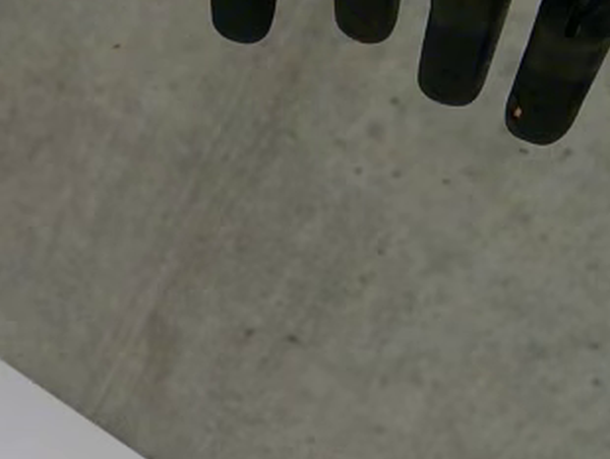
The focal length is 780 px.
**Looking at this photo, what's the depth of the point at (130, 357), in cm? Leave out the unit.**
69.8

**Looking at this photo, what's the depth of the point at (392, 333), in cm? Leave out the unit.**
65.0

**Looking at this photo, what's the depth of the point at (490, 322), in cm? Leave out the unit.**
63.4

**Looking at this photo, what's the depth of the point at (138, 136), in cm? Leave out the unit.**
70.5

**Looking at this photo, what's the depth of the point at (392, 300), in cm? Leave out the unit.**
65.1

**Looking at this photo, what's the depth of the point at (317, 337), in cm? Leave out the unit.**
66.3

